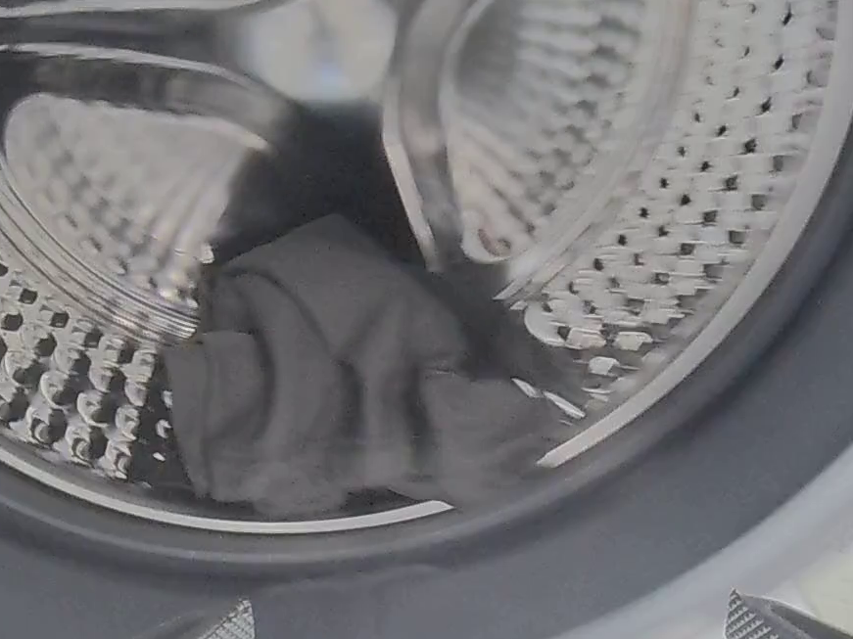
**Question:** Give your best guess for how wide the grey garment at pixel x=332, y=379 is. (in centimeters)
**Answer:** 12.3 cm

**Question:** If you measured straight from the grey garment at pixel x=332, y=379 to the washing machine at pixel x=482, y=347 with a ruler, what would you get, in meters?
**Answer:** 0.068 m

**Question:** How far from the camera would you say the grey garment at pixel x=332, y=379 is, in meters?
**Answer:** 0.201 m

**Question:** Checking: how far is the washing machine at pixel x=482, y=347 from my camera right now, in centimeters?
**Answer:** 22.9 cm

